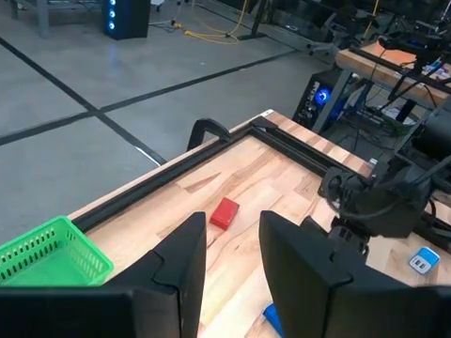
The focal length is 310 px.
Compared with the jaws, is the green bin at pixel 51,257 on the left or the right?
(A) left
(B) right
A

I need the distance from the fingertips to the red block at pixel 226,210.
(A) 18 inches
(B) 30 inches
A

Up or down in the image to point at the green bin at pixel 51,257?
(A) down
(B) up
A

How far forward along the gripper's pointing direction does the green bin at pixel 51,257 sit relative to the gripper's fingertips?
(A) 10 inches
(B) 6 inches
A

